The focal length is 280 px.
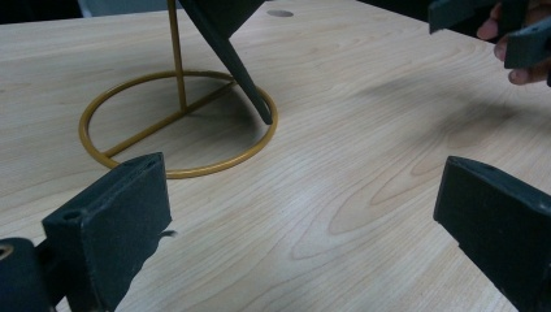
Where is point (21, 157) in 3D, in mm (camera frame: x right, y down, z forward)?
(-174, 1, 192)

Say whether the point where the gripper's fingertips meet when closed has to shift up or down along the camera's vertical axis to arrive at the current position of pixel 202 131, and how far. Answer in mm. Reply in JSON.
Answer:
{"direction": "up", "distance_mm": 27}

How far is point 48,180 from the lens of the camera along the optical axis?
7.03 inches

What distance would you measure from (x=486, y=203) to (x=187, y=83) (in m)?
0.28

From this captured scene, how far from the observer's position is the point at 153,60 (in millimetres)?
327

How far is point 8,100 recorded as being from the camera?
0.795ft

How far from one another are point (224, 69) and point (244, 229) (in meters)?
0.22

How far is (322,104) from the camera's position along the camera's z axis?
278 millimetres

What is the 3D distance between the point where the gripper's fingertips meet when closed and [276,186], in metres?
0.08

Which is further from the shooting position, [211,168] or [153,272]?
[211,168]

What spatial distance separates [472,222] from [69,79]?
0.34 meters

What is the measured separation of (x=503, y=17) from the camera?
235mm

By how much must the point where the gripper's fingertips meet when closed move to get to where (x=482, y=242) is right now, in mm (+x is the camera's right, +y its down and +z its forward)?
(40, 13, -47)

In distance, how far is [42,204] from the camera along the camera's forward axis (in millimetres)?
164

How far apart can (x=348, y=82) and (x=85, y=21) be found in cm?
39.0

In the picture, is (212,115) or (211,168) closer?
(211,168)

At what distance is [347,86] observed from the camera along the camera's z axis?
12.32 inches

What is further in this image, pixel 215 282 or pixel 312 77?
pixel 312 77

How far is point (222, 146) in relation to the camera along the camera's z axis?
217 mm

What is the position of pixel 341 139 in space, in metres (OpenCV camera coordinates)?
(0.054, -0.014, 0.236)

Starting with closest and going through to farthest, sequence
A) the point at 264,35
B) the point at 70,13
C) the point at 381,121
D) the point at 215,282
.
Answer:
the point at 215,282 < the point at 381,121 < the point at 264,35 < the point at 70,13

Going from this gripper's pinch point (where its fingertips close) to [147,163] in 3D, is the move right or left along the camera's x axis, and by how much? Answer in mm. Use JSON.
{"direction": "left", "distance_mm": 48}

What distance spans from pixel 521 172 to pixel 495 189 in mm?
217

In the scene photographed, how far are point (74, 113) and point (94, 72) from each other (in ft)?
0.27

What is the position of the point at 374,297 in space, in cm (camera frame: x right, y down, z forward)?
(4.9, 6.9, 13.9)

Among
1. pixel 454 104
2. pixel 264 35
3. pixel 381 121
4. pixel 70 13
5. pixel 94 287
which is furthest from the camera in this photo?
pixel 70 13

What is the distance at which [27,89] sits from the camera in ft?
0.85
